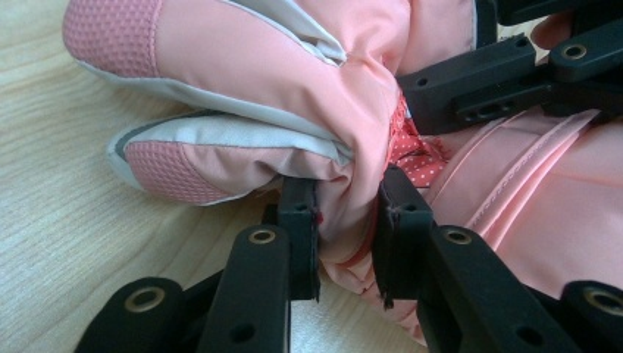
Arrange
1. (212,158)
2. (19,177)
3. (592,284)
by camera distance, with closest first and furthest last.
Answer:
(592,284) < (212,158) < (19,177)

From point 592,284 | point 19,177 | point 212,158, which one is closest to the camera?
point 592,284

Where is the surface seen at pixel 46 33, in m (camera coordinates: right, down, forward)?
(-0.100, -0.054, 0.119)

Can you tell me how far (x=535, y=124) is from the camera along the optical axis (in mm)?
95

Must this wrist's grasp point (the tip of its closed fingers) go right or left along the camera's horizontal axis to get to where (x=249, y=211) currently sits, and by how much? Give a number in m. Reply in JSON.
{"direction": "left", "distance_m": 0.033}

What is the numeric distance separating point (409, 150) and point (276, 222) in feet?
0.155

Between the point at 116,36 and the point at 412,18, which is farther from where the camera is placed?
the point at 412,18

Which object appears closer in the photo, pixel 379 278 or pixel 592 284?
pixel 592 284

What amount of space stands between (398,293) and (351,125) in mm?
43

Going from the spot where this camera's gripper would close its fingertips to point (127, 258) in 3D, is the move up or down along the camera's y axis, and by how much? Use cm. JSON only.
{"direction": "down", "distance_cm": 1.9}

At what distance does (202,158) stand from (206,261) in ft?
0.163

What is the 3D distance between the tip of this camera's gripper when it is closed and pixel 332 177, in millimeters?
33

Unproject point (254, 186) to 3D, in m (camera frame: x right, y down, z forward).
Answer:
(-0.015, 0.002, 0.085)

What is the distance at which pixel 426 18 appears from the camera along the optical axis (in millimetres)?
91

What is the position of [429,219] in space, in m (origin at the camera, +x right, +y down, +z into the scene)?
(0.027, 0.010, 0.071)

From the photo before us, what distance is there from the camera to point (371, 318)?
0.128m

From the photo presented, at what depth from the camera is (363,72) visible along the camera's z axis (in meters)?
0.075

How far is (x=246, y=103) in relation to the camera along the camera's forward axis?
0.244ft

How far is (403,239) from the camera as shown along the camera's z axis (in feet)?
0.241

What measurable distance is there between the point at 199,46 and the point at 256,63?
1.3 centimetres

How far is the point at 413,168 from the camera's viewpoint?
0.099 metres

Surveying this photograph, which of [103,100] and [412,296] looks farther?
[103,100]

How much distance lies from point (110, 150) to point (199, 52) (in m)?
0.040

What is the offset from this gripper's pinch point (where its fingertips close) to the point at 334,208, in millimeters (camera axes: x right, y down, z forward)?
(-3, 1, -27)

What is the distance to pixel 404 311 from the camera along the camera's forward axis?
96mm

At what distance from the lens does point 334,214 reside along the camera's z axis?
87 millimetres
